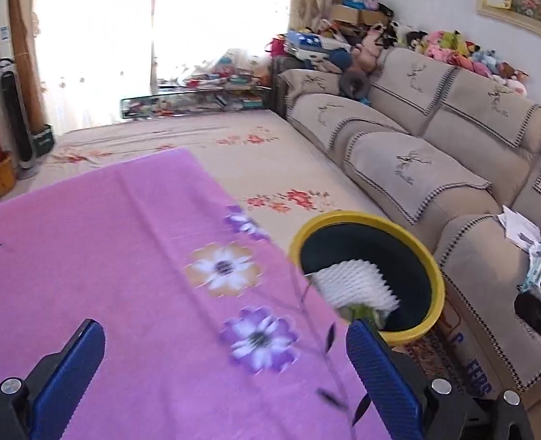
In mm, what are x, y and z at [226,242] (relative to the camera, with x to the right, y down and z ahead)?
(-47, 24, 315)

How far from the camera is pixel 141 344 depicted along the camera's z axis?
0.208 meters

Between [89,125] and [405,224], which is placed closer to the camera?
[405,224]

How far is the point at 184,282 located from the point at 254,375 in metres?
0.111

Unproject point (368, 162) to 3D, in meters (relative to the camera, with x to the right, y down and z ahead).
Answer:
(0.477, -0.279, 1.375)

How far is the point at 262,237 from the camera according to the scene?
1.079 feet

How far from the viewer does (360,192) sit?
1487 mm

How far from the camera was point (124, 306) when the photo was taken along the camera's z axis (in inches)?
9.20

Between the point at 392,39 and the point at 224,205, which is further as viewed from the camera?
the point at 392,39

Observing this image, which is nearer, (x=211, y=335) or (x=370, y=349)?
(x=370, y=349)

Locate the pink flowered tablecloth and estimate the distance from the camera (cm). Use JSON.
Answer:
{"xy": [127, 285], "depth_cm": 25.2}

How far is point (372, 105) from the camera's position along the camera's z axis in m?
2.031

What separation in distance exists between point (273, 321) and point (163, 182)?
9.50 inches

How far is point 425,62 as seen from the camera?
161.3 centimetres

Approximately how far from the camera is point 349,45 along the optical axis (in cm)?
211.6

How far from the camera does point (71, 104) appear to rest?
205.5cm

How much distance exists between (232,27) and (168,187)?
2568 millimetres

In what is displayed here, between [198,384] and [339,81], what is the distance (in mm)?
2254
